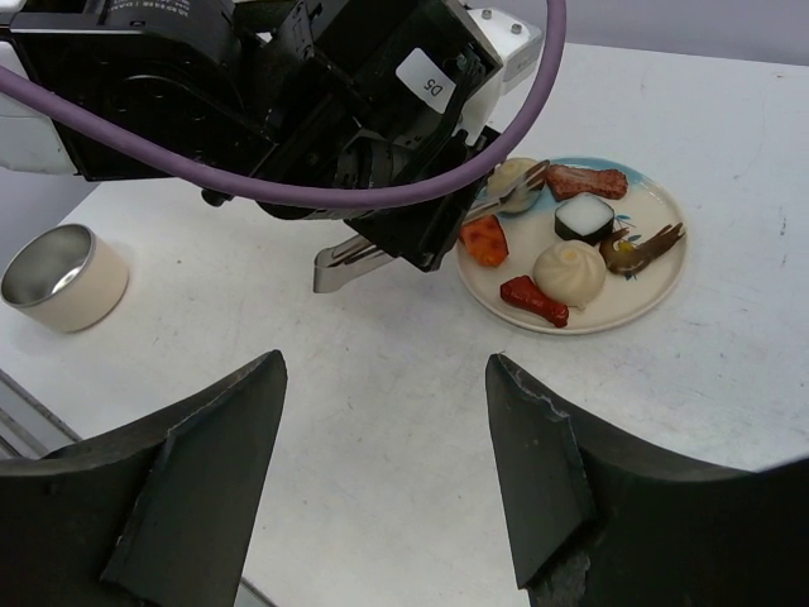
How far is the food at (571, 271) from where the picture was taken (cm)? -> Roughly 40.7cm from the viewpoint.
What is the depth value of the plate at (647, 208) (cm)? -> Estimated at 46.9cm.
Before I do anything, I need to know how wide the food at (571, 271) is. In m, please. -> That'd be about 0.057m.
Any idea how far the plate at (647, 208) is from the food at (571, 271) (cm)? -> roughly 13.0cm
